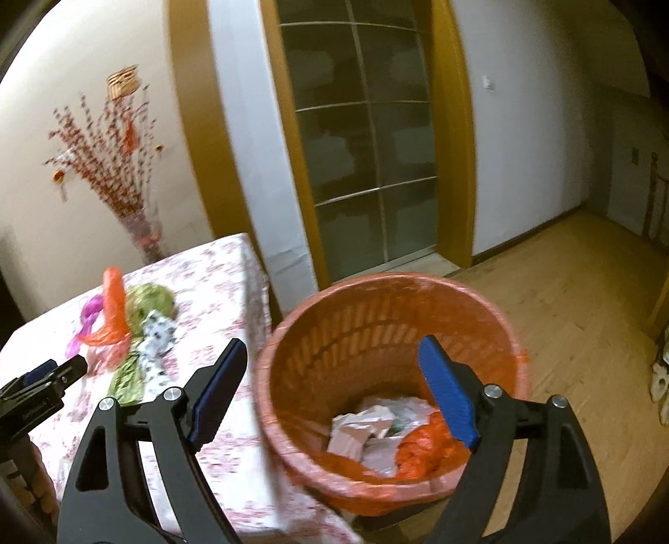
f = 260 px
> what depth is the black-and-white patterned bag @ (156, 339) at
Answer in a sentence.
It's about 10 inches away.
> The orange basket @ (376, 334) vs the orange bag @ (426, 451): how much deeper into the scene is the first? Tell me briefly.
5 inches more distance.
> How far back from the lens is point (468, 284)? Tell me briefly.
About 57 inches.
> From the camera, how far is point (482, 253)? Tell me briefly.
62 inches, roughly.
